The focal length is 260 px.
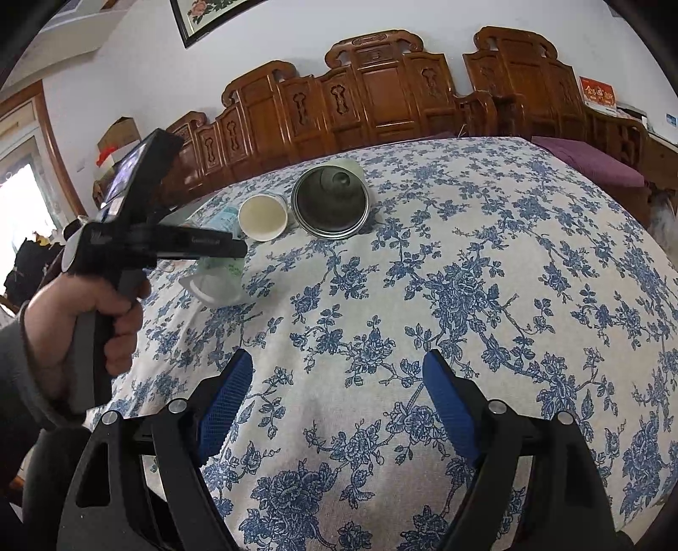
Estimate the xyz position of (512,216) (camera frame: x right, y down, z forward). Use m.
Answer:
(0.205, -0.081, 0.248)

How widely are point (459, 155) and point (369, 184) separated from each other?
0.23 meters

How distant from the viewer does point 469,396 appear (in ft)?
0.26

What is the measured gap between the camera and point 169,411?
0.222 ft

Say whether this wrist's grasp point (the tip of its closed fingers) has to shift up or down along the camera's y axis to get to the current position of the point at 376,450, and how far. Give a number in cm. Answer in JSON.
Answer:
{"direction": "down", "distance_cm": 5.6}

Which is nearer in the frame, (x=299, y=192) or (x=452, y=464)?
(x=452, y=464)

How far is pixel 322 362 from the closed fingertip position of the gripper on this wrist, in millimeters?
59

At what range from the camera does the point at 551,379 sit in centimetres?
11.5

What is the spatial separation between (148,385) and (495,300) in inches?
13.26

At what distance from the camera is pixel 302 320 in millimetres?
222

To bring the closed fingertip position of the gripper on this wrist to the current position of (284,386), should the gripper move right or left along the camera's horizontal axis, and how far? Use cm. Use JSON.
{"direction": "left", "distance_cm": 4.0}

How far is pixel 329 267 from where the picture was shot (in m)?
0.27

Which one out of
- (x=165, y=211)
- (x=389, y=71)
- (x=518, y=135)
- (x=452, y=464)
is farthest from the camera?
(x=165, y=211)

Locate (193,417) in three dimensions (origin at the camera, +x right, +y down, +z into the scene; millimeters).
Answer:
(-48, 44, 69)

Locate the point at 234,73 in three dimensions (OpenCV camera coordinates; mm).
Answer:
(-643, -1322, 1126)

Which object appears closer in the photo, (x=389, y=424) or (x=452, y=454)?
(x=452, y=454)

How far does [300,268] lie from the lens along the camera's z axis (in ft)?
0.93

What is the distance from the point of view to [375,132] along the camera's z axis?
3.776ft

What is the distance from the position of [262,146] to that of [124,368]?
1522mm

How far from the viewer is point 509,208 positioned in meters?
0.27

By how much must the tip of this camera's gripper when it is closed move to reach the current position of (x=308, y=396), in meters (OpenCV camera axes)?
(-0.021, 0.038, 0.036)

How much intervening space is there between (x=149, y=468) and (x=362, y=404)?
18.8 centimetres

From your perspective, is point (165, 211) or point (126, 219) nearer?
point (126, 219)

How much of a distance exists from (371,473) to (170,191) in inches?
87.94

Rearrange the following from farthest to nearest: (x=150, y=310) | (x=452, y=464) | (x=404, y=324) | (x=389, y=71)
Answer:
(x=389, y=71)
(x=150, y=310)
(x=404, y=324)
(x=452, y=464)

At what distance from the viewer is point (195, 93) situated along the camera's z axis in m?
1.23
